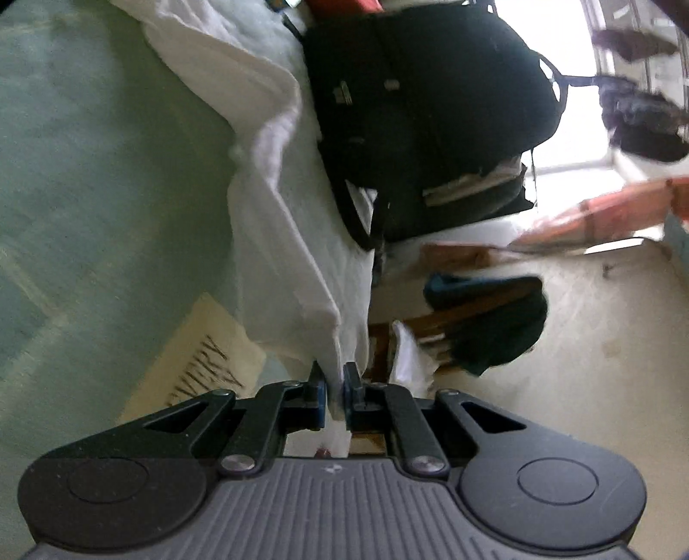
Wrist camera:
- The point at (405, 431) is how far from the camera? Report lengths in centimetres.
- Roughly 6.9cm.
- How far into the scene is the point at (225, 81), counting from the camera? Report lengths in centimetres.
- 17.1cm from the camera.
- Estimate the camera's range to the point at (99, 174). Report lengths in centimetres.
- Looks like 12.2cm.
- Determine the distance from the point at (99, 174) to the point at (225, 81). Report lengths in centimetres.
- Around 10.6cm.
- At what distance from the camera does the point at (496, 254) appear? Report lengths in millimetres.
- Maybe 1635mm.
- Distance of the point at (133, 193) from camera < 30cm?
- Yes.
